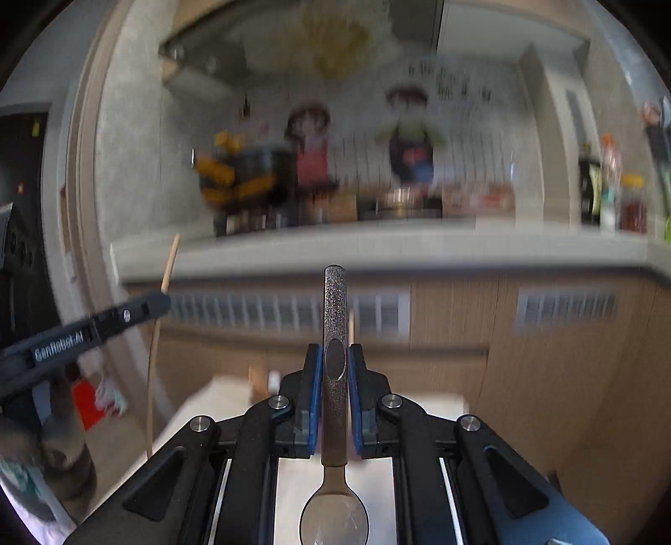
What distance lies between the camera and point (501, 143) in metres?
0.71

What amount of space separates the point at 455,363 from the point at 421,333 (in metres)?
0.10

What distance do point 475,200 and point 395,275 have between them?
0.66 m

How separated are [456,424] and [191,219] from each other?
107.7 cm

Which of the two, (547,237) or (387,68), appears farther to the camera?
(387,68)

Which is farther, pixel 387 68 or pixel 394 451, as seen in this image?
pixel 387 68

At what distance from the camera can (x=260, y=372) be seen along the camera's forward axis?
38.8 cm

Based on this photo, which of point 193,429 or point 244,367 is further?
point 244,367

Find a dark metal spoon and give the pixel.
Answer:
(334, 310)

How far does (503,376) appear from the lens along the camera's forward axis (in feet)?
1.31

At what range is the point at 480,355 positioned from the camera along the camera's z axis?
1.333 feet

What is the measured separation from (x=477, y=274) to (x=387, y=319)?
6.68 inches

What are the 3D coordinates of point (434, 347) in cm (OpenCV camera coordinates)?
(17.7, 11.1, 42.2)

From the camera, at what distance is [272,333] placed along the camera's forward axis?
498 mm

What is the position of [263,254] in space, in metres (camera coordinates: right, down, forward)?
(-0.120, -0.051, 0.424)

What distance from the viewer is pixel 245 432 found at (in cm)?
6.3

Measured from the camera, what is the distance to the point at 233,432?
6.8 centimetres

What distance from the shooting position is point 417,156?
822 millimetres
